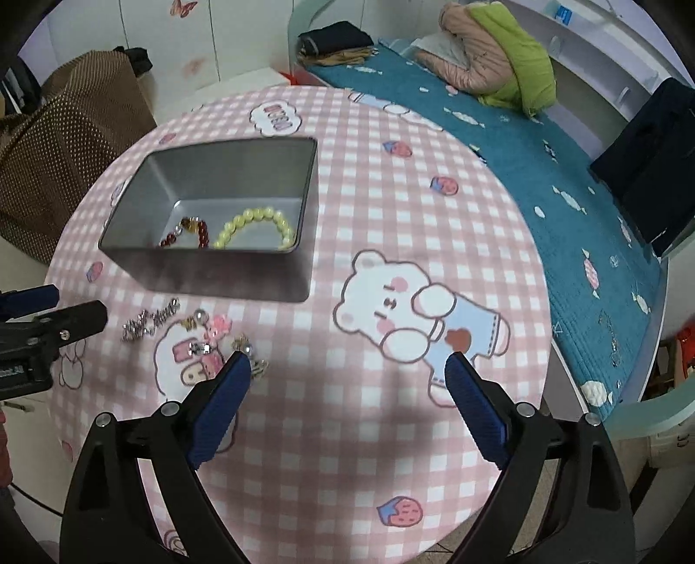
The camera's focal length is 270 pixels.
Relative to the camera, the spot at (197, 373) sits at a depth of 15.7 centimeters.
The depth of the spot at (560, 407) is 49.6 centimeters.
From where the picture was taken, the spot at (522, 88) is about 75.7 centimeters away.
